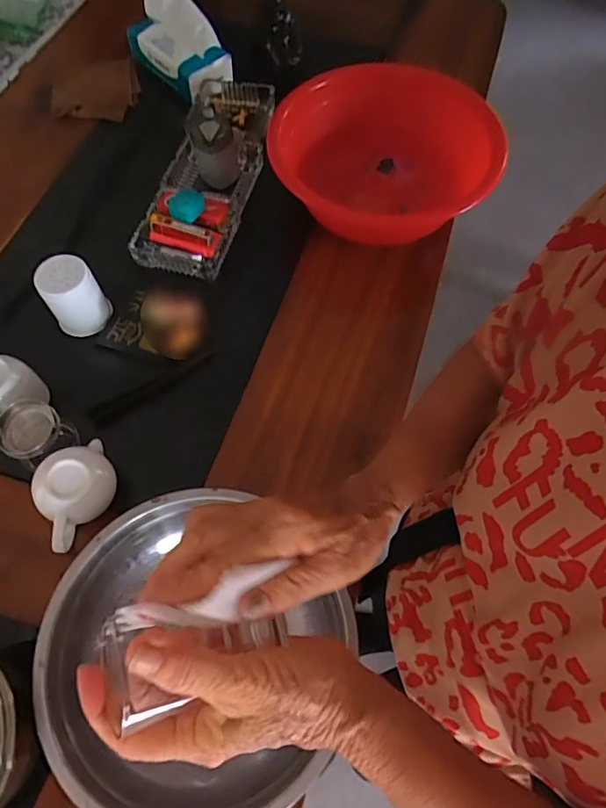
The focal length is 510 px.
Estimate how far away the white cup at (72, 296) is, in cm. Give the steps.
Edge pixels: (49, 257), (97, 333)
Physical span ~ 11.1 cm
Apparent span = sqrt((97 - 49)**2 + (333 - 257)**2) = 90 px
Depth = focal length * physical span / apparent span = 510 * 11.1 / 90 = 62.9 cm
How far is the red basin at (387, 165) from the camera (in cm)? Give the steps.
Edge pixels: (266, 153), (507, 153)
Physical span ~ 33.3 cm
Apparent span = 507 - 266 = 241 px
Depth = focal length * physical span / apparent span = 510 * 33.3 / 241 = 70.5 cm
